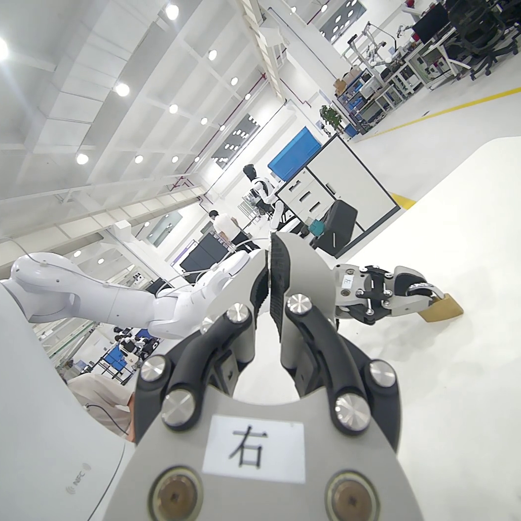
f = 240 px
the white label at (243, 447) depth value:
6 cm
